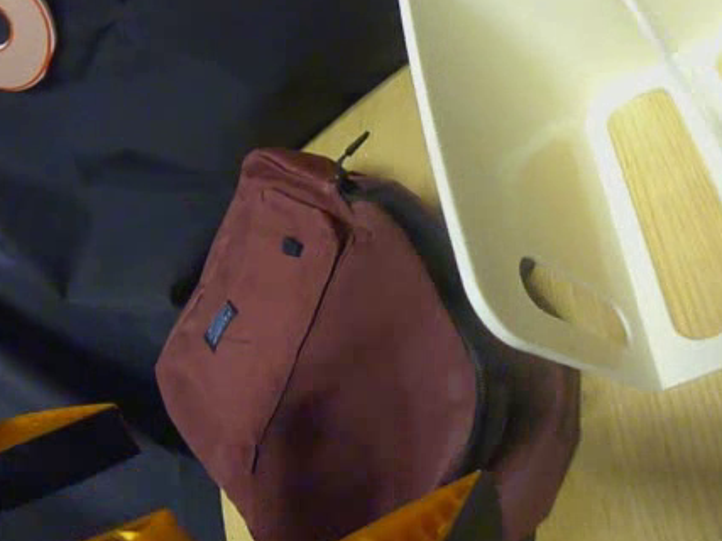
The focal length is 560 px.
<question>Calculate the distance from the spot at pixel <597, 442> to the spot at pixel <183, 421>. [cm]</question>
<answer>31.3 cm</answer>
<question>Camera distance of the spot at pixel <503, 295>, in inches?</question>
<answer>7.0 in</answer>
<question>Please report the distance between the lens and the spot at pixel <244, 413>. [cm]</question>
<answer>35.6 cm</answer>
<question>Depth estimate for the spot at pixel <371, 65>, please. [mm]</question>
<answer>544 mm</answer>
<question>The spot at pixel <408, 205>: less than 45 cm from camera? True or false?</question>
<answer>true</answer>
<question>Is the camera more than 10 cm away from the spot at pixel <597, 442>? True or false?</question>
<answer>true</answer>
